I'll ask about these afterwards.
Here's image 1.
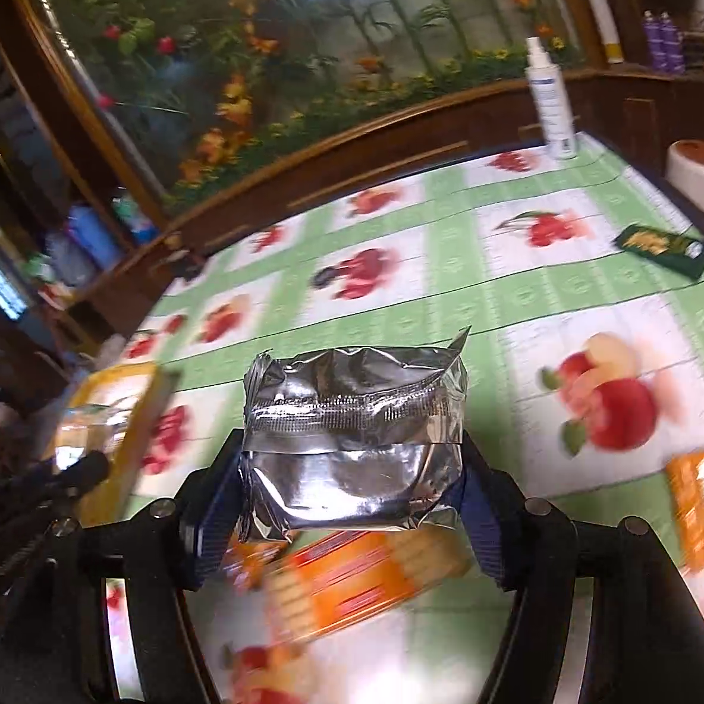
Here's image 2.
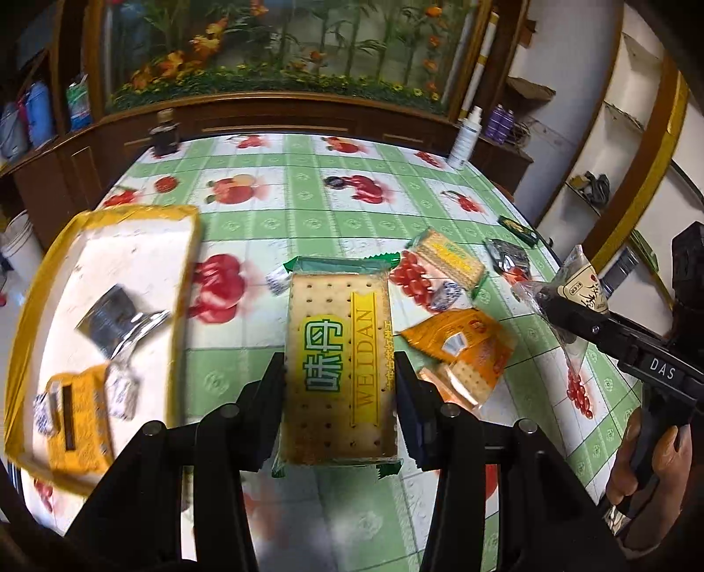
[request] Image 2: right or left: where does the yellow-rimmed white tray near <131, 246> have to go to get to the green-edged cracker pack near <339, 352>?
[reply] right
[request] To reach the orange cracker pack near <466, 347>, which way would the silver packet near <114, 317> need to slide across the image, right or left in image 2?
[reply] right
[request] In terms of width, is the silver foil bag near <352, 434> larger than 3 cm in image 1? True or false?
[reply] true
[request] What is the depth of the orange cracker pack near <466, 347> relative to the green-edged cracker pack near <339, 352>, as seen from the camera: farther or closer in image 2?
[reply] farther
